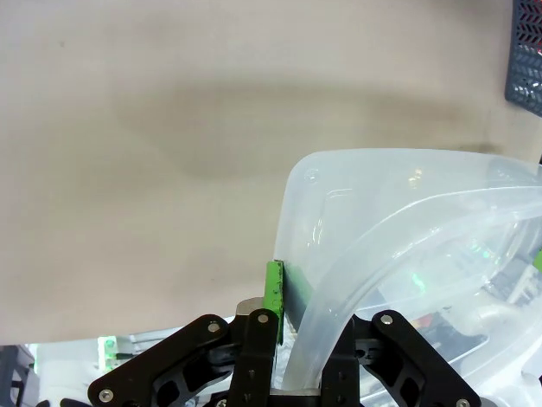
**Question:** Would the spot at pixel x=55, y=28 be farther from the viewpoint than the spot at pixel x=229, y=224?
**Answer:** No

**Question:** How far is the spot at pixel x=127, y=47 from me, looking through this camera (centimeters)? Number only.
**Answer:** 20.8

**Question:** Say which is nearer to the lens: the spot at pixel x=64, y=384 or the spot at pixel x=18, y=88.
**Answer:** spot at pixel x=18, y=88

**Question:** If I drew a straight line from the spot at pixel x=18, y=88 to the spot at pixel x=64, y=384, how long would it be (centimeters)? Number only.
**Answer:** 42.8

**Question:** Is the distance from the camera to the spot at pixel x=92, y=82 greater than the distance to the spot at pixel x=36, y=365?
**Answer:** No

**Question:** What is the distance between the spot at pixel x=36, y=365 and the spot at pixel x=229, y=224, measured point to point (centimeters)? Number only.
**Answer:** 44.9

